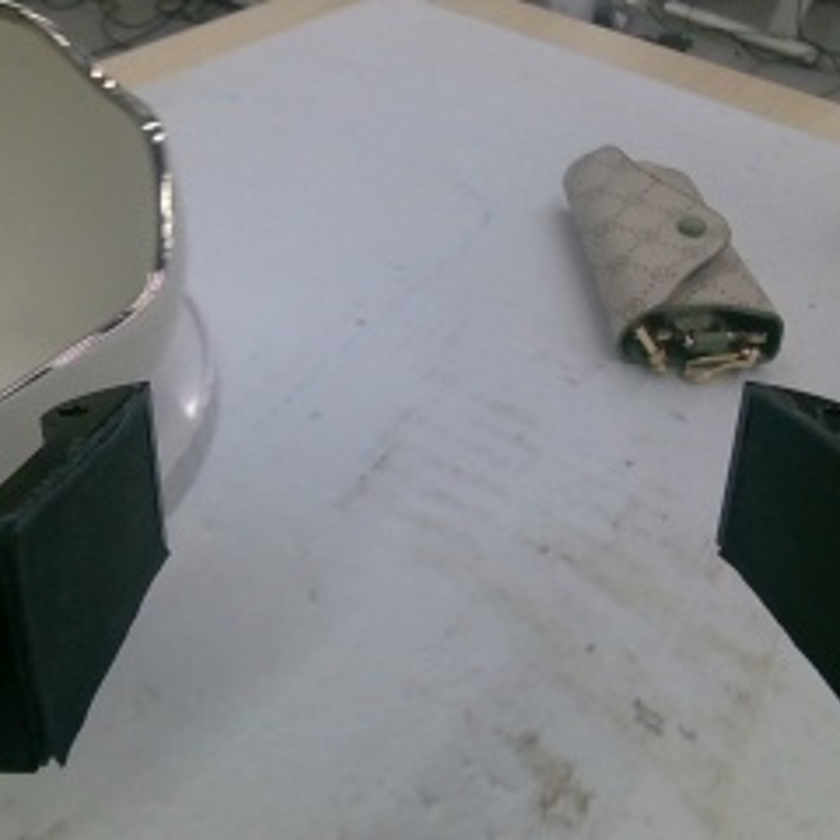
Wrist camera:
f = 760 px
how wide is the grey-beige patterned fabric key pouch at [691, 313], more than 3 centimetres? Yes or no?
Yes.

